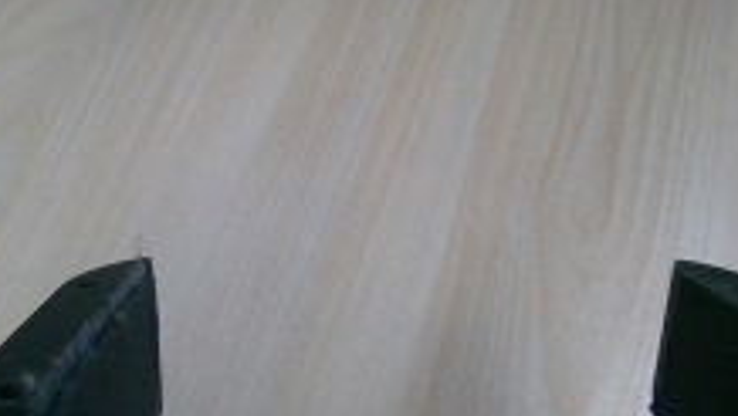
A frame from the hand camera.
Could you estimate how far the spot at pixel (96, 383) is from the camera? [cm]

7.6 centimeters

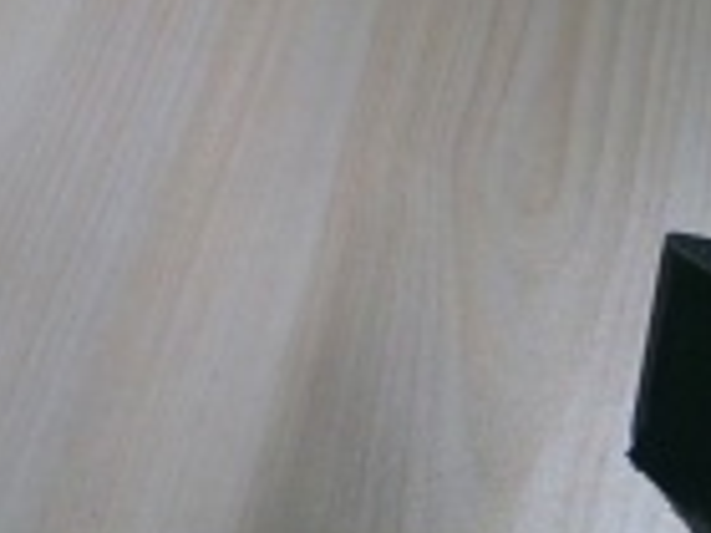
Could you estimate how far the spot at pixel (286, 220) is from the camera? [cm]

19.8 centimeters

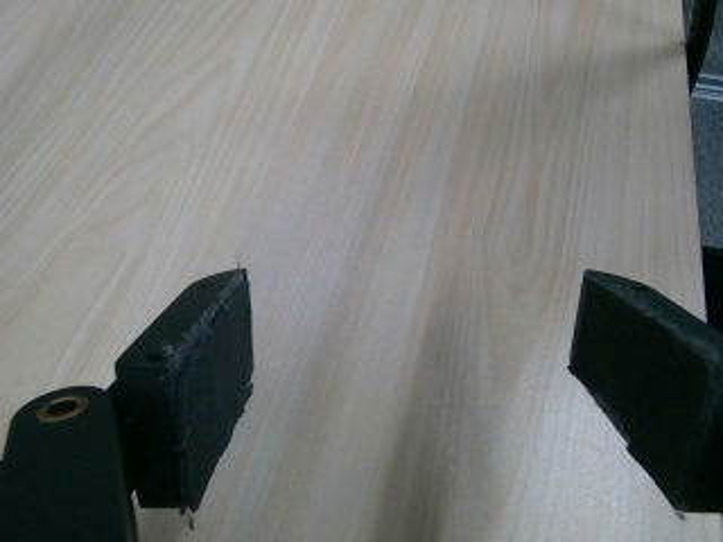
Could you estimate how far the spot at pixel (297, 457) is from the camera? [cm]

16.5 centimeters

